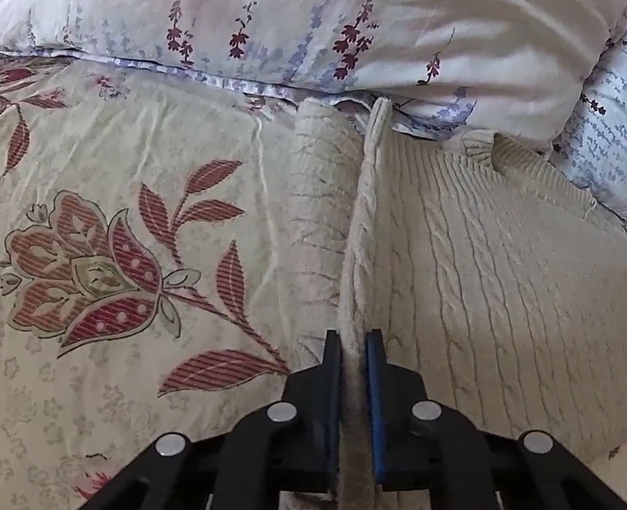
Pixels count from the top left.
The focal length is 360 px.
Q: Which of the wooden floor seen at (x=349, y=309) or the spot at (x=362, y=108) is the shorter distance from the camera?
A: not in frame
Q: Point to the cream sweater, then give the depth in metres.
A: (x=504, y=270), 0.179 meters
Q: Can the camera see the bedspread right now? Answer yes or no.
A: yes
